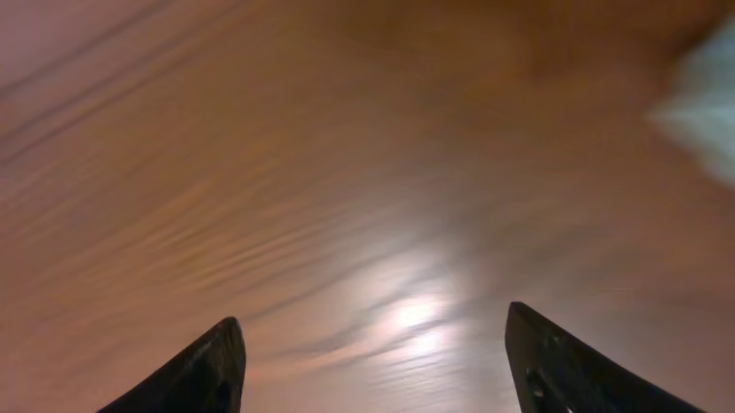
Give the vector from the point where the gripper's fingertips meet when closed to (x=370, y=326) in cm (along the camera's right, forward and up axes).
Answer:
(0.4, 11.7, -3.4)

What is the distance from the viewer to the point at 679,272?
168 mm

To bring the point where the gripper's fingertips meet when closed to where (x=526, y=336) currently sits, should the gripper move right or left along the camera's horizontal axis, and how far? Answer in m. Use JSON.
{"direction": "right", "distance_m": 0.036}

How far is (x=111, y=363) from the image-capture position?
0.267m

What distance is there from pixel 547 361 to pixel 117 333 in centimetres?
28.2

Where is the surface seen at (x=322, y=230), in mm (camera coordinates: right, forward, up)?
(-22, 198, -13)

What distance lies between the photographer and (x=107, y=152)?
0.212m

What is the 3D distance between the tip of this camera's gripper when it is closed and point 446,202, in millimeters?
100

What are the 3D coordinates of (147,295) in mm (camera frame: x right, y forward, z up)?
(-140, 239, -58)

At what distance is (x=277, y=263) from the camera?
0.210 meters

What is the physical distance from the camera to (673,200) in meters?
0.160

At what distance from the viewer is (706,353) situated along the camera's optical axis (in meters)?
0.176

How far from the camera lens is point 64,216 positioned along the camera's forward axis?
0.762ft

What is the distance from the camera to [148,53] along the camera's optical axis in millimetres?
187

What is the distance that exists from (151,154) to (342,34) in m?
0.126

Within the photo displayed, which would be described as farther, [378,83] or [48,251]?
[48,251]

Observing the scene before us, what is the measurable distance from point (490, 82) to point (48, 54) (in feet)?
0.754

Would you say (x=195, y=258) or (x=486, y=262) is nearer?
(x=486, y=262)

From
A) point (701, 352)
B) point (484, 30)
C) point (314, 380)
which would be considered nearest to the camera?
point (484, 30)

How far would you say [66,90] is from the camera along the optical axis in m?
0.204

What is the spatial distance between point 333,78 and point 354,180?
0.050m

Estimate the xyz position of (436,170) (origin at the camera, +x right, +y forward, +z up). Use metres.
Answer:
(0.034, 0.176, 0.016)

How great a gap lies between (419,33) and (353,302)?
14.1cm

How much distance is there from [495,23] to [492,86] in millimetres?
25

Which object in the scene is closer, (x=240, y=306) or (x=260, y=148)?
(x=260, y=148)

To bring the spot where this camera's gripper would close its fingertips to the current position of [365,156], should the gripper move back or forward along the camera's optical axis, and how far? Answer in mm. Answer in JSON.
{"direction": "forward", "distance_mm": 88}

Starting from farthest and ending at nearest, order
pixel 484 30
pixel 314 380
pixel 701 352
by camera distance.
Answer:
1. pixel 314 380
2. pixel 701 352
3. pixel 484 30
